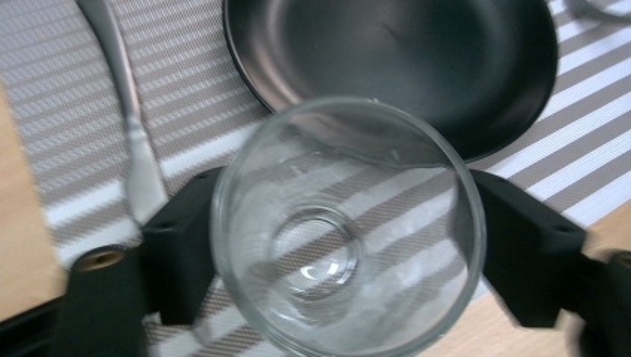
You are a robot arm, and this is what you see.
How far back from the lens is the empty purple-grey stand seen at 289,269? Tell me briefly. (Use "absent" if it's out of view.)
absent
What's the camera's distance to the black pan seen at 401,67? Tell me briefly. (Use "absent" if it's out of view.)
The black pan seen at 401,67 sits 8.3 in from the camera.
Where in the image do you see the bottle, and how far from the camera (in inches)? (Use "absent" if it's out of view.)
absent
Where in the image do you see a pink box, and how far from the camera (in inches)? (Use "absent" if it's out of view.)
absent
